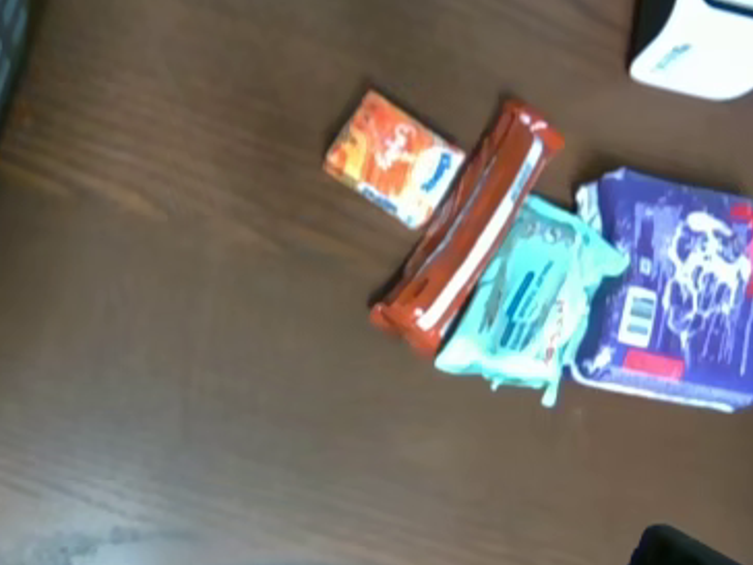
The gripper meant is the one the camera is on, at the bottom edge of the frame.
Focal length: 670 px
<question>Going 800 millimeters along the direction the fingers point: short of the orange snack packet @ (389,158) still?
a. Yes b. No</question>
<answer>b.</answer>
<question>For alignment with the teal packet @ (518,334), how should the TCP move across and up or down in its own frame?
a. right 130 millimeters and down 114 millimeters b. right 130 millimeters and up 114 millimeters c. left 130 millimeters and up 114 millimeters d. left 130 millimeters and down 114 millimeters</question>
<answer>a.</answer>
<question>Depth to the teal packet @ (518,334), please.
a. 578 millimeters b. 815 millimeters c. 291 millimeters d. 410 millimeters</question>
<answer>d.</answer>
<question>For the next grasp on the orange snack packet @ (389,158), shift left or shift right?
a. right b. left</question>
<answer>a.</answer>
